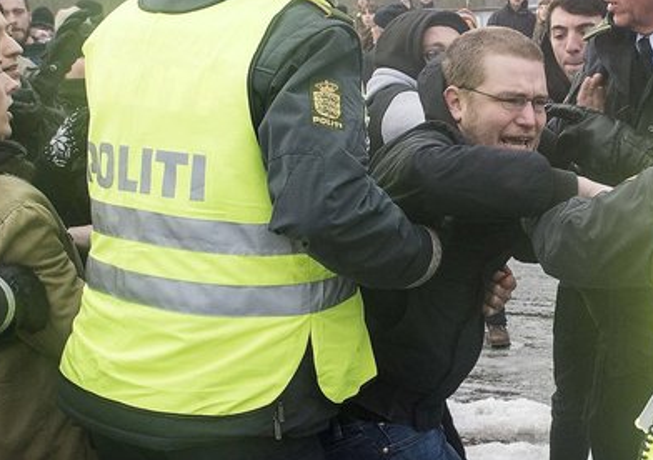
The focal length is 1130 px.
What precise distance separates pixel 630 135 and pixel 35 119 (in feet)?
5.91

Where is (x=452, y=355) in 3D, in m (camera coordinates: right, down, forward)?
(0.29, 0.29, 2.56)

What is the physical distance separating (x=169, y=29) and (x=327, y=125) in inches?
15.4

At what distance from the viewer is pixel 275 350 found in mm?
2252

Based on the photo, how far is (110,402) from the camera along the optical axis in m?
2.33

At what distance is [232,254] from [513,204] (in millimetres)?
608

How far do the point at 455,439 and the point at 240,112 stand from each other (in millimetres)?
1370

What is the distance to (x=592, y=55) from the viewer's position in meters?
3.53

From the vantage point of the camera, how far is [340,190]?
7.05 feet

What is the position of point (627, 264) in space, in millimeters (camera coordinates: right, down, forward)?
(581, 65, 2150)

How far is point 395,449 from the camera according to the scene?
2.49m

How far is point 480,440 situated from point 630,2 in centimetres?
268

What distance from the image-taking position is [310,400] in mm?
2293

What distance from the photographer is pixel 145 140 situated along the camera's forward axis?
228 cm

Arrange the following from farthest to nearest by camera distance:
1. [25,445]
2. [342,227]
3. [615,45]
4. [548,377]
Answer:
[548,377], [615,45], [25,445], [342,227]

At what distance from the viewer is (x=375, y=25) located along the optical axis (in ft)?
40.7

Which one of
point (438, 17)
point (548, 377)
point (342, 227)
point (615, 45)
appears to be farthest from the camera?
point (548, 377)

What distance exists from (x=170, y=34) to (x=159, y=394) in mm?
710

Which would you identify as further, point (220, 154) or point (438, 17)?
point (438, 17)

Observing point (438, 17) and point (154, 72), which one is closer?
point (154, 72)

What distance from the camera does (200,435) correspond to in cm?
224

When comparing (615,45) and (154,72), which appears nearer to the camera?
(154,72)

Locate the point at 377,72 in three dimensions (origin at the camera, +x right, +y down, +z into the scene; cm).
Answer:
(16, -47, 343)
